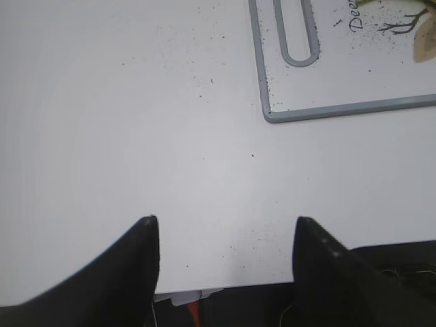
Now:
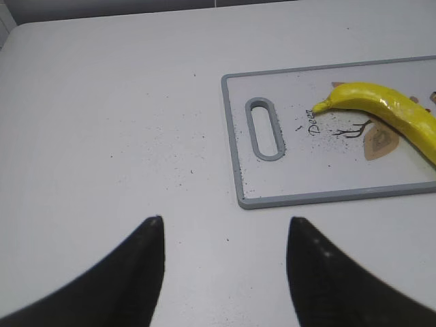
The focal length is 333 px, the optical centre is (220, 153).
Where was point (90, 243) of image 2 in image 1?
[114, 160]
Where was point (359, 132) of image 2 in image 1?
[411, 26]
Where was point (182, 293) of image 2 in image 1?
[208, 209]
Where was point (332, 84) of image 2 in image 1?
out of view
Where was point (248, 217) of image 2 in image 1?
[275, 131]
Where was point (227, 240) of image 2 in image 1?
[253, 155]
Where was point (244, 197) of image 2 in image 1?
[270, 110]
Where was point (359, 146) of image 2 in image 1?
[408, 45]
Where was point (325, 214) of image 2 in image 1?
[359, 127]
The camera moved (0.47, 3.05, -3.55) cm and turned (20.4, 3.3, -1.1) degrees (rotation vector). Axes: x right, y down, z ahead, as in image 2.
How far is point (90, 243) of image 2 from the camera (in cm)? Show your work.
Match in image 1: (114, 160)
Lens distortion: small
Corrected for the turn = (114, 160) rotated by (-20.4, -3.3, 1.1) degrees = (82, 284)
Parallax in y = 284 - 243 = 41 px
Pixels from centre = 284 - 153 = 131 px
Depth = (focal length * move down - pixels from centre * move ahead) / parallax = (333 * 3.05 - 131 * (-3.55)) / 41 = (1015.65 - (-465.05)) / 41 = 1480.7 / 41 = 36.1 cm
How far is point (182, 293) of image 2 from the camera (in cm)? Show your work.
Match in image 1: (208, 209)
Lens distortion: small
Corrected for the turn = (208, 209) rotated by (-20.4, -3.3, 1.1) degrees = (183, 345)
Parallax in y = 345 - 293 = 52 px
Pixels from centre = 345 - 153 = 192 px
Depth = (focal length * move down - pixels from centre * move ahead) / parallax = (333 * 3.05 - 192 * (-3.55)) / 52 = (1015.65 - (-681.6)) / 52 = 1697.25 / 52 = 32.6 cm
